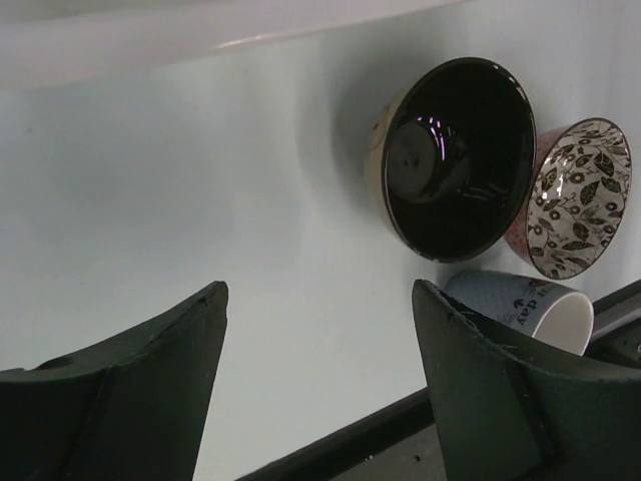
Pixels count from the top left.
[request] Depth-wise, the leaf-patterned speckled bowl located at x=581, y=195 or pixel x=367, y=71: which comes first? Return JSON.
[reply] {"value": "pixel x=367, y=71"}
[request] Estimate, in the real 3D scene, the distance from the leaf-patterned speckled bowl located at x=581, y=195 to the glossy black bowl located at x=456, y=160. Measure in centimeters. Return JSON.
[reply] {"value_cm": 13.9}
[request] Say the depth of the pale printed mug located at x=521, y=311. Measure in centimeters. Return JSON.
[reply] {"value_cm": 24.7}
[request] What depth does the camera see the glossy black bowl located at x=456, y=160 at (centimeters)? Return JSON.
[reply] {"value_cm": 26.1}
